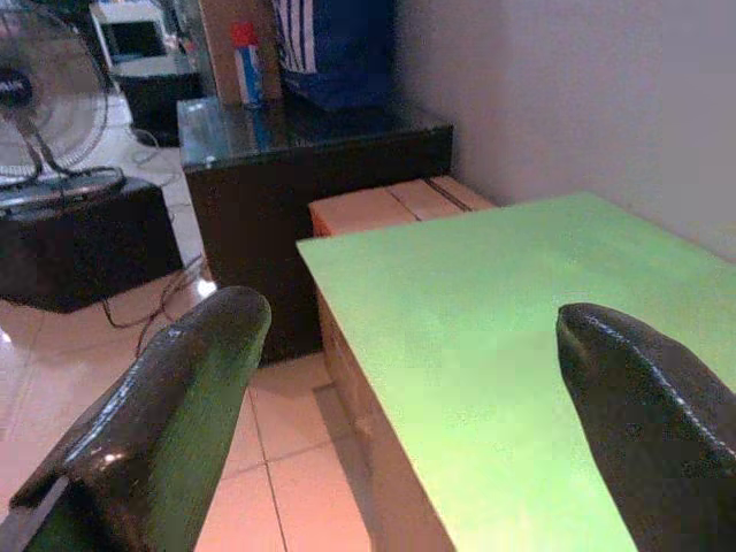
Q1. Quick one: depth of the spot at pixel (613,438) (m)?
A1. Close to 0.080 metres.

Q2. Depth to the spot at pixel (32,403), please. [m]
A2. 1.013 metres from the camera.

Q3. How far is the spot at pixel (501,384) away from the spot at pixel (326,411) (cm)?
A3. Best guess: 66.7 centimetres.

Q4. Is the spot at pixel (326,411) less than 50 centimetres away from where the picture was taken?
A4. no

